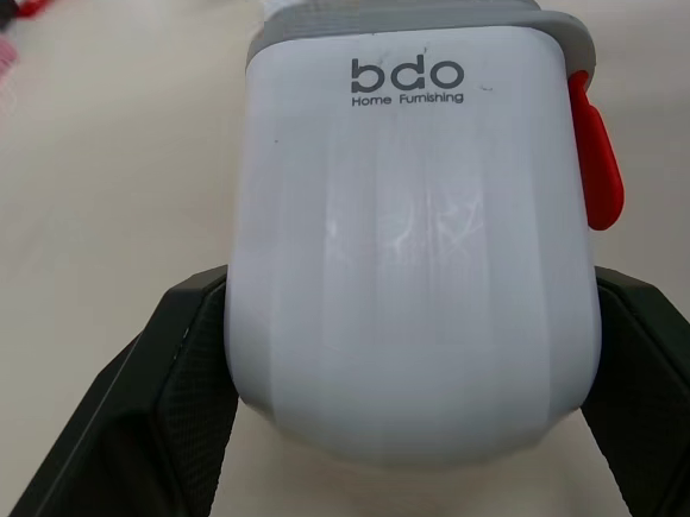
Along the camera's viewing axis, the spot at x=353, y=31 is 8.3 cm out.
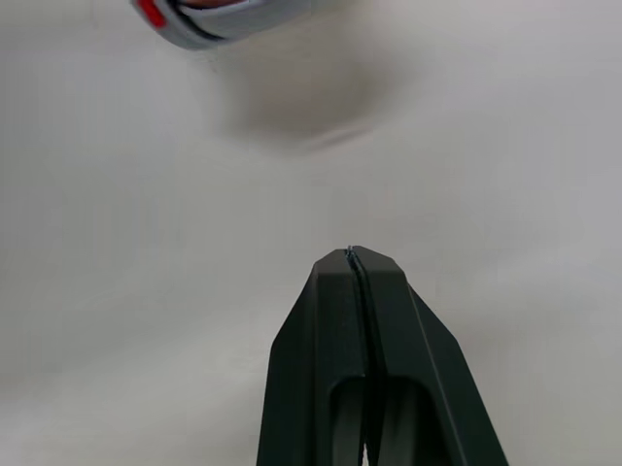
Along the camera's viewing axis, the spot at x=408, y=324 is 6.3 cm out.
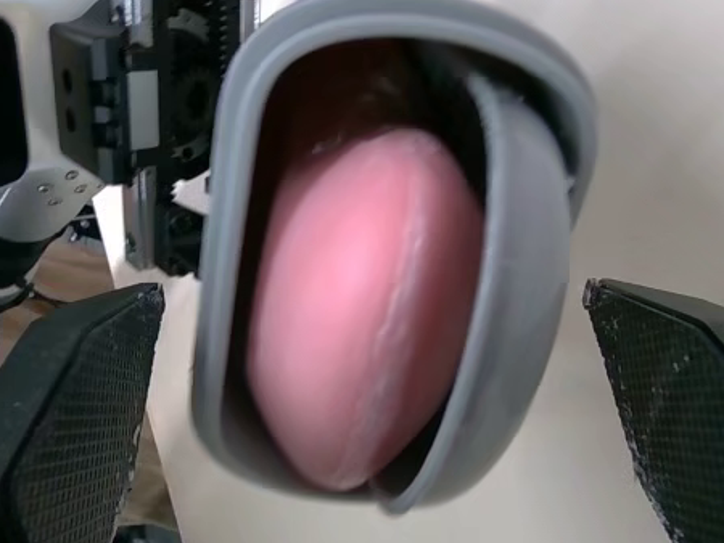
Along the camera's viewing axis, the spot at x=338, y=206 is 7.1 cm out.
